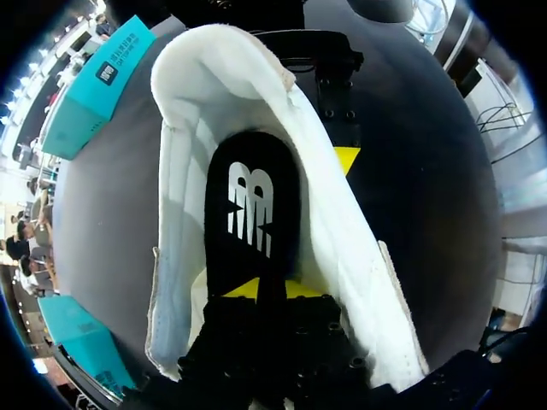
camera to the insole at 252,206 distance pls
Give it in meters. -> About 0.108 meters from the camera.
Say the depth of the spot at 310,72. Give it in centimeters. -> 15.7 centimeters.
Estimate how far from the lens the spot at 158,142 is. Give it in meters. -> Somewhere near 0.180 meters.
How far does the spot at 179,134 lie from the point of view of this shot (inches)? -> I'd estimate 2.6 inches.
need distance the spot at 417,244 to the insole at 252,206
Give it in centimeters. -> Straight line: 14.5 centimeters.
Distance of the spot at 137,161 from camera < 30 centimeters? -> Yes
